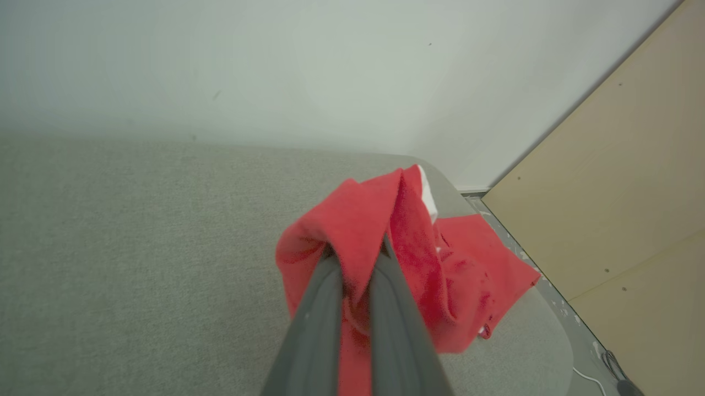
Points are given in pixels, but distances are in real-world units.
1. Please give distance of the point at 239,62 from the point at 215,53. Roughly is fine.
about 3 cm
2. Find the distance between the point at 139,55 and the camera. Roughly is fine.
about 29 cm
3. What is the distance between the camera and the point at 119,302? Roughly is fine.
about 18 cm
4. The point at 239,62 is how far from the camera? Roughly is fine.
about 35 cm
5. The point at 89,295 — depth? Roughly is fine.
about 17 cm
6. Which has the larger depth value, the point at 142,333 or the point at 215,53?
the point at 215,53
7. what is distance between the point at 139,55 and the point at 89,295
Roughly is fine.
about 27 cm
